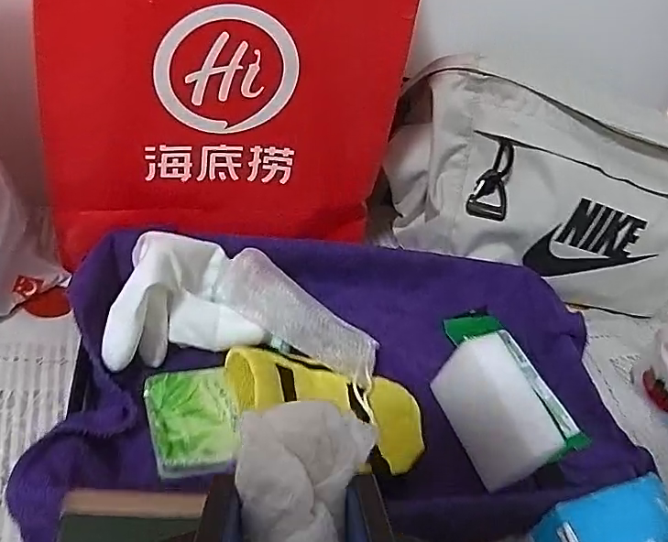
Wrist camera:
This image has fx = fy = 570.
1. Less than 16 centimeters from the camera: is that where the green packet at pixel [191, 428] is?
no
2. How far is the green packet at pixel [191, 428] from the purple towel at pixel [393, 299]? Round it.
20 centimeters
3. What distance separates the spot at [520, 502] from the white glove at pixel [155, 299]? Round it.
23 centimeters
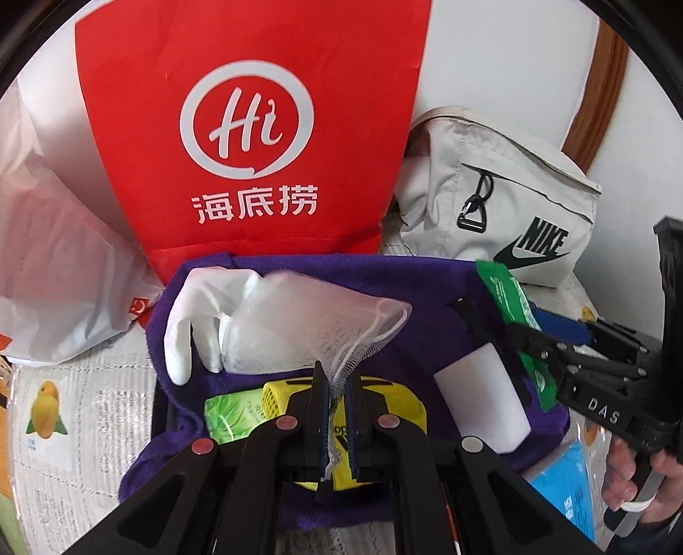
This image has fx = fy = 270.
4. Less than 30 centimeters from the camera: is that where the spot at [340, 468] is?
yes
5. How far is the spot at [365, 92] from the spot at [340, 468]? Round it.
23 centimeters
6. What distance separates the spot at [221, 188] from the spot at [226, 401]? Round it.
15 centimeters
